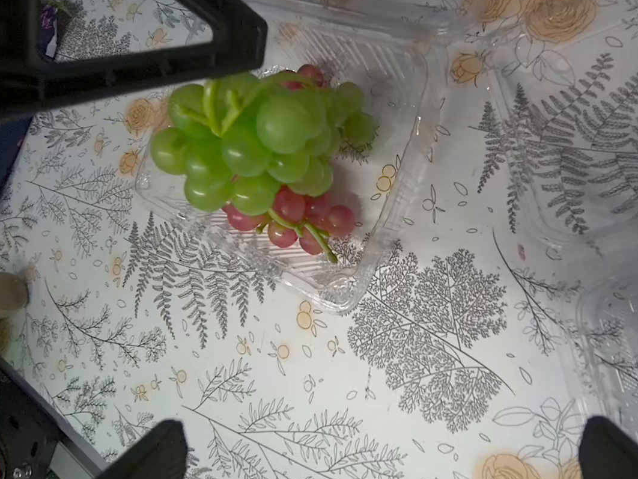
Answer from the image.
the container at (338,6) distance along gripper axis = 25.1 cm.
the container at (338,6) lateral offset from jaws = Left: 3.0 cm.
gripper-frame up/down to the container at (338,6) = Up: 8.1 cm.
